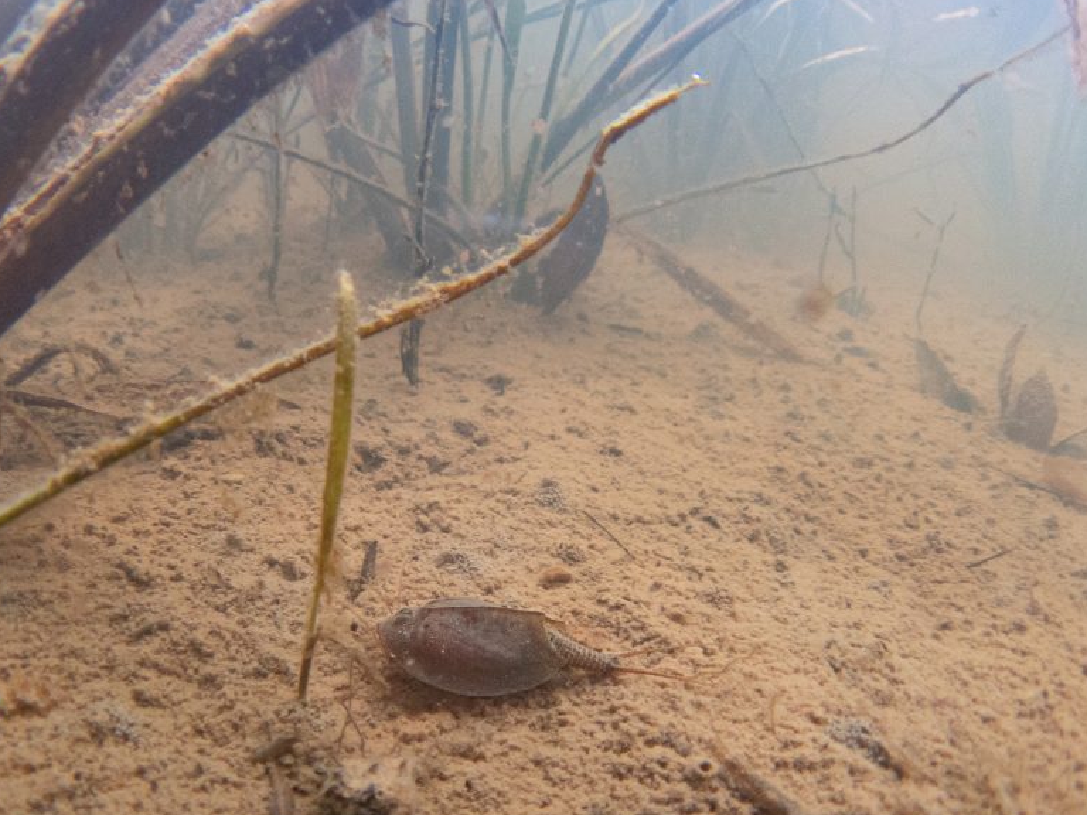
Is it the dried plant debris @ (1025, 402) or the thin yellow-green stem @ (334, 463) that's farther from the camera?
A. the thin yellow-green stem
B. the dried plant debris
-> B. the dried plant debris
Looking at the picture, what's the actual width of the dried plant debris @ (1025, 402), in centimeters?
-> 1.8 cm
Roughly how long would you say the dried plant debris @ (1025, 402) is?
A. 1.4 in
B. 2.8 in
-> A. 1.4 in
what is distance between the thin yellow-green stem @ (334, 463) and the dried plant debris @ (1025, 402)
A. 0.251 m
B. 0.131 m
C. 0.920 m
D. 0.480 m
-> A. 0.251 m
